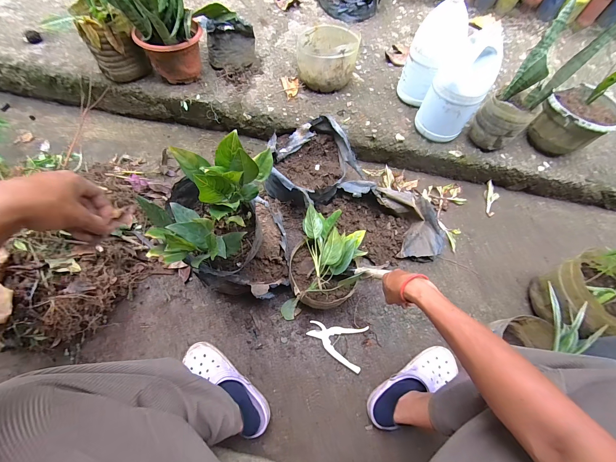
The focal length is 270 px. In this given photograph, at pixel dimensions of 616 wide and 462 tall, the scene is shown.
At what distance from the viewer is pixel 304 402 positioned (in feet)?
2.160

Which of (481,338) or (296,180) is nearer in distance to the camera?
(481,338)

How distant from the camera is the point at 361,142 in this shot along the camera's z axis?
91.6 cm

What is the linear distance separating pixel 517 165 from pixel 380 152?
44.4cm

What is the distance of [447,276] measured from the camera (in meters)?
0.826

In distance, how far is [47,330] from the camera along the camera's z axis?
0.614 meters

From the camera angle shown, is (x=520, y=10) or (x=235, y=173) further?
(x=520, y=10)

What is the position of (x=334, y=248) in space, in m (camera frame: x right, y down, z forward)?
(0.062, 0.040, 0.640)

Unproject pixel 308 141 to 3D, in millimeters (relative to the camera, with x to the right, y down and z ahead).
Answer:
(2, -277, 837)

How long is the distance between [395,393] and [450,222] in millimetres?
560

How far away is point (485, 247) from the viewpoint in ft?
2.883

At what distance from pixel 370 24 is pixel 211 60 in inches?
27.75

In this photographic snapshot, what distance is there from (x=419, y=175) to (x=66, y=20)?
114.9 cm

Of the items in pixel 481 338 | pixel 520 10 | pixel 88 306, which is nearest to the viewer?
pixel 481 338

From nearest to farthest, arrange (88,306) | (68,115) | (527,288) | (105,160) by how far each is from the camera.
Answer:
(88,306) → (527,288) → (105,160) → (68,115)

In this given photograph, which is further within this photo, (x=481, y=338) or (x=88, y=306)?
(x=88, y=306)

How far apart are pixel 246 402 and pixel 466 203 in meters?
0.897

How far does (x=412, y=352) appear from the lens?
0.724 metres

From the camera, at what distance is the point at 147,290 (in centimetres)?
75.6

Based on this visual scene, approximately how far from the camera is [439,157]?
89.3 cm

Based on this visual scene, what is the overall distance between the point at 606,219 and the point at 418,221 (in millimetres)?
719

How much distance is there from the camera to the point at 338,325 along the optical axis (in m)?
0.737

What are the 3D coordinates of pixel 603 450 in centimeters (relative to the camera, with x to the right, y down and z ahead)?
(24.8, 18.5, 22.9)
